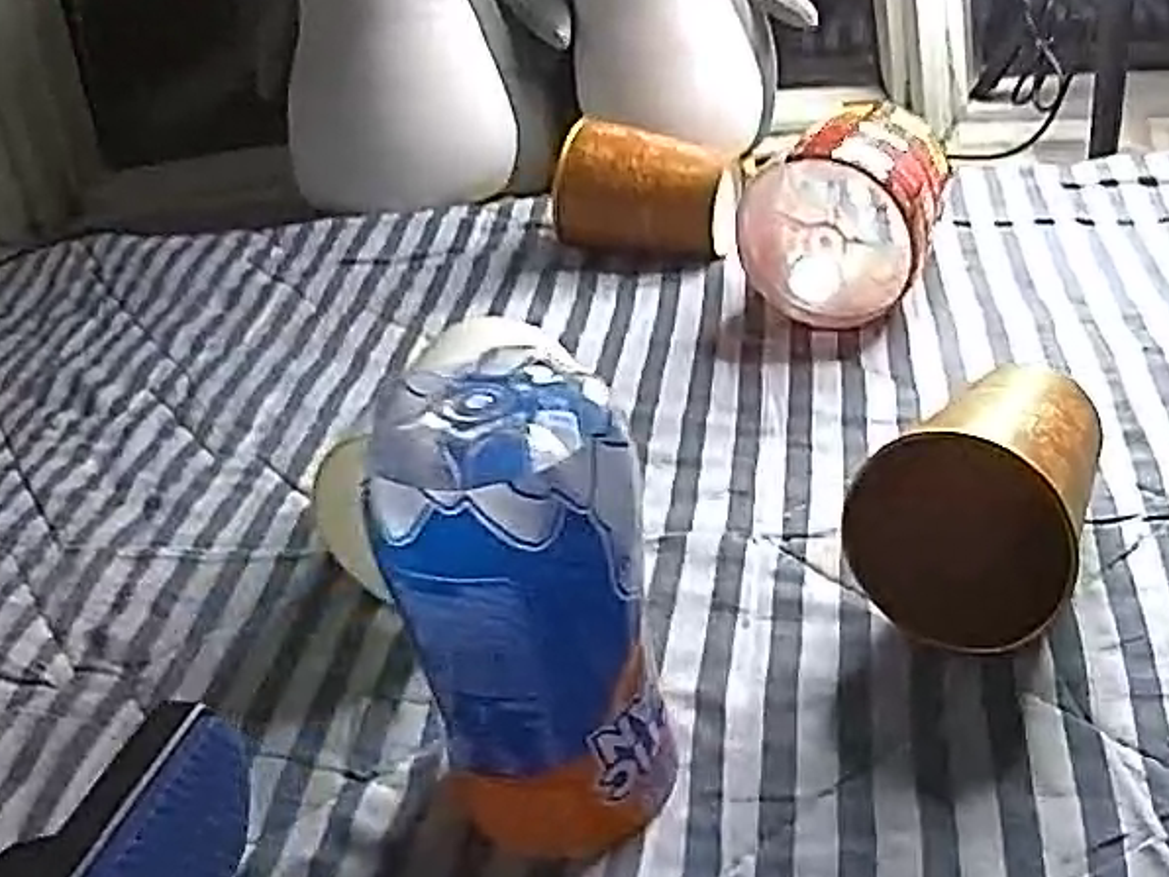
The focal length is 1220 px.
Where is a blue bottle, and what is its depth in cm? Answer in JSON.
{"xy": [524, 605], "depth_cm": 26.5}
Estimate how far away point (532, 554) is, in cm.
25.9
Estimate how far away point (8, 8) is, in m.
0.811
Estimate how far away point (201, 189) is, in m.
0.878
